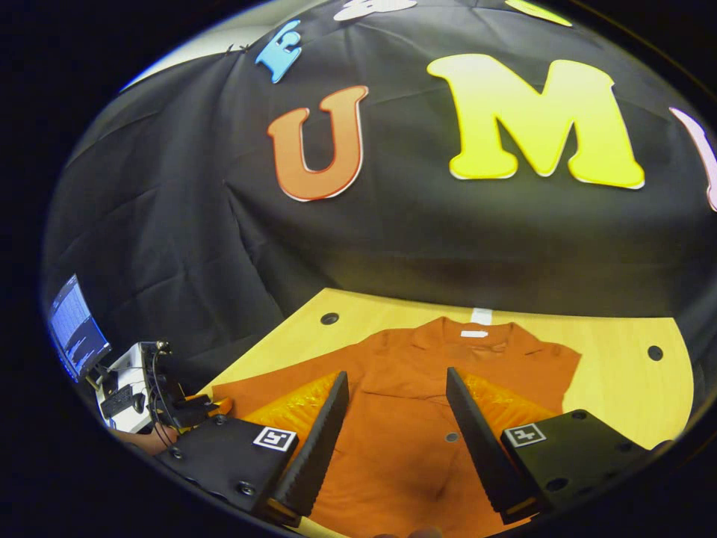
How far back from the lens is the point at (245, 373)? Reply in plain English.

20.7 inches from the camera.

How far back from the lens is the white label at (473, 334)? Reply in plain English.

18.3 inches from the camera.

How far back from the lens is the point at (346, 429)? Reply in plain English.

12.4 inches from the camera.

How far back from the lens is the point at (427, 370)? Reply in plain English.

15.9 inches from the camera.

